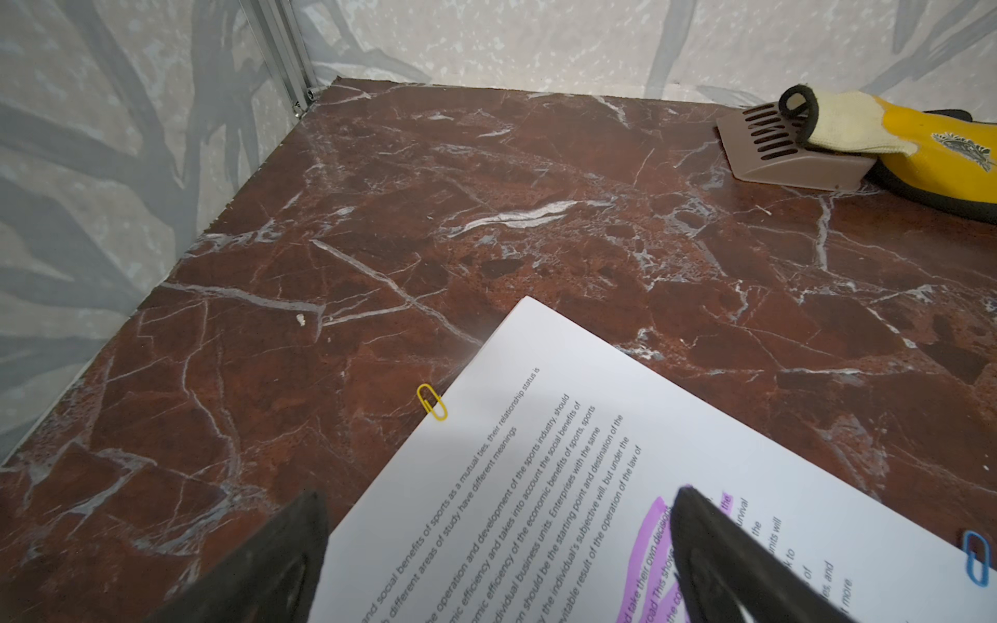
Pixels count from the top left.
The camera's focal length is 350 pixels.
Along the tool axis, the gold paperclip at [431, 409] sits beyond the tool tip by 2.7in.
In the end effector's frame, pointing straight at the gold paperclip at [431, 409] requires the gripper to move down.
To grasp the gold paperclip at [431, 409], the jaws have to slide left.
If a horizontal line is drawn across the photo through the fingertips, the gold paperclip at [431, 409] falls above it.
